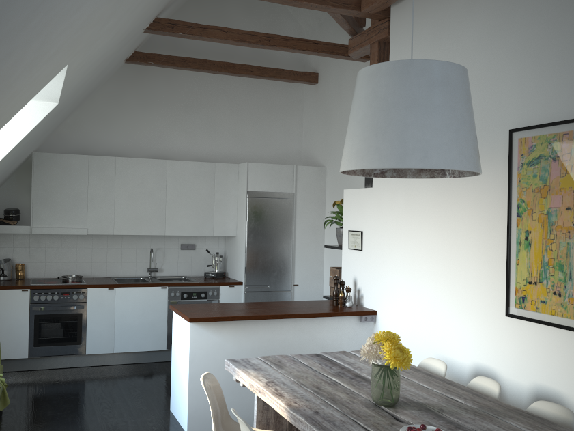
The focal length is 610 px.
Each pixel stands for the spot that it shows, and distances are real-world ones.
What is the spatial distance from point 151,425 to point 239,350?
0.94 m

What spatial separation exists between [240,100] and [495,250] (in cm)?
484

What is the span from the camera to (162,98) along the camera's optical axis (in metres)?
7.64

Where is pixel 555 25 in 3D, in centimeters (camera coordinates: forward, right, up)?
(359, 158, 111)

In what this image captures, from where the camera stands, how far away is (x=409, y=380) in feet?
11.6

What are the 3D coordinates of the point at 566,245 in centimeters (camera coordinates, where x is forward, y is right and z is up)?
(345, 157, -17)

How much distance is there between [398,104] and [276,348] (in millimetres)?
2805

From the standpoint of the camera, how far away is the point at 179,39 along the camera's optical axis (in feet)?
25.3

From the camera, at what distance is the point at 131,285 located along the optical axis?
678 cm

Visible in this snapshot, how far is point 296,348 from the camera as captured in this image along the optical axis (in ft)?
16.7

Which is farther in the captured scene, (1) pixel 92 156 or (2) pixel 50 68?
(1) pixel 92 156

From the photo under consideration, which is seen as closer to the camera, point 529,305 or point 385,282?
point 529,305

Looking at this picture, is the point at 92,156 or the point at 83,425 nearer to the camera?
the point at 83,425

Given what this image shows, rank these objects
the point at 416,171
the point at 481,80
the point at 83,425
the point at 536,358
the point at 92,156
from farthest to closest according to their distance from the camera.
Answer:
the point at 92,156 → the point at 83,425 → the point at 481,80 → the point at 536,358 → the point at 416,171

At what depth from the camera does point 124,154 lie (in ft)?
24.5

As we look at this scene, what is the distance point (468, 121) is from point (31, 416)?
4.22 metres

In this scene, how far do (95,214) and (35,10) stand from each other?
516 cm

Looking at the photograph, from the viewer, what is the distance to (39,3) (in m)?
1.94

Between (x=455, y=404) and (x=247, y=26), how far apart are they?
621 centimetres

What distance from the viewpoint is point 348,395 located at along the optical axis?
3.21 meters

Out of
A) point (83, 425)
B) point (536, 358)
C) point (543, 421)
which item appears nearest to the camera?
point (543, 421)

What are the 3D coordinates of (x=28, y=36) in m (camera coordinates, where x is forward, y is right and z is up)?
(2.16, -0.94, 0.65)

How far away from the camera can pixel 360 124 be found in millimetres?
2902
